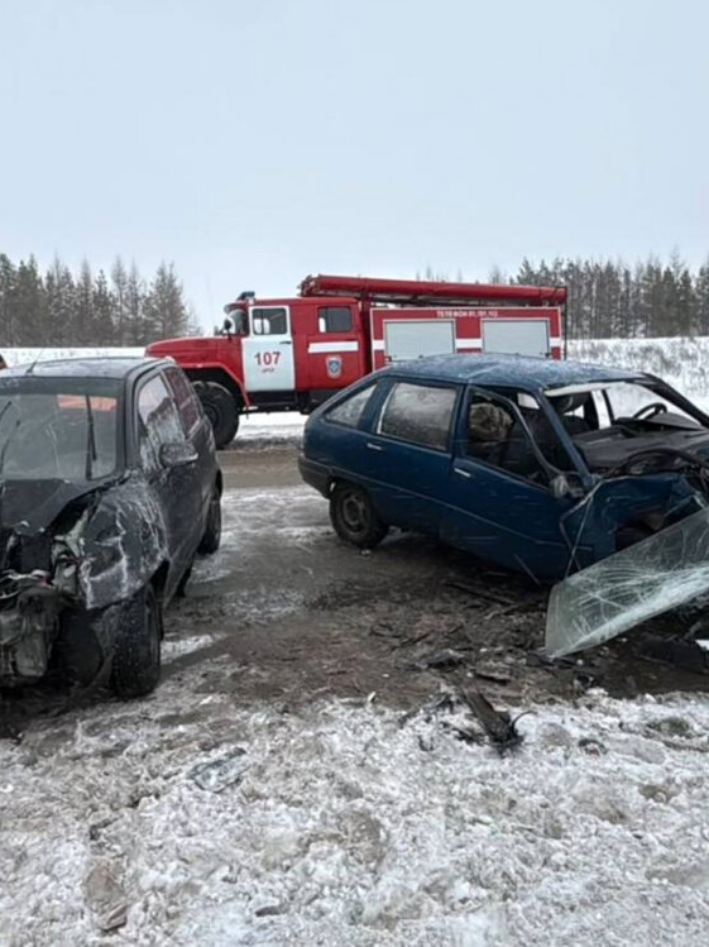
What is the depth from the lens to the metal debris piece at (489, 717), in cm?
341.8
